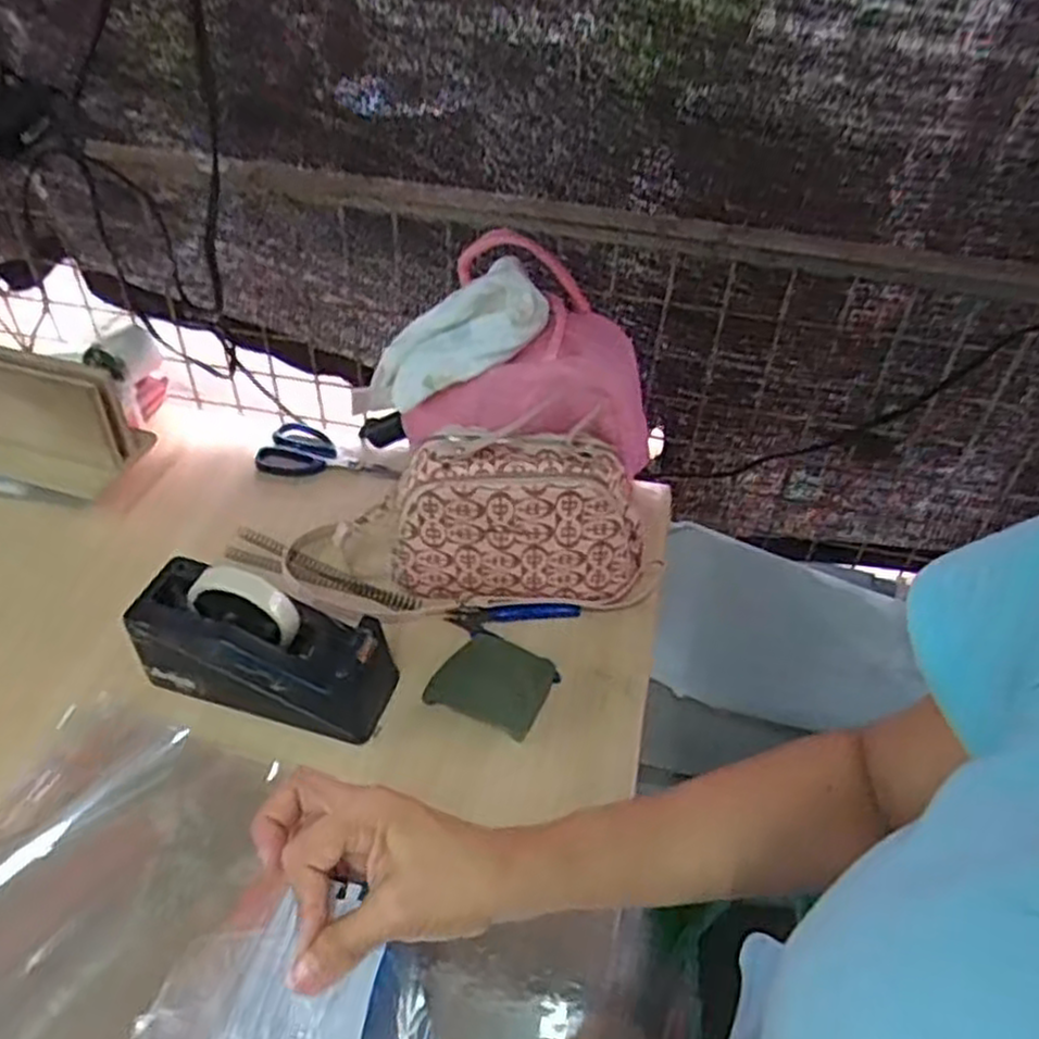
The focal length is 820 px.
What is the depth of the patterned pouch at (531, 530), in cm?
74.9
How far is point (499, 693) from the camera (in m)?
0.67
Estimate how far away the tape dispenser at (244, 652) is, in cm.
66.4
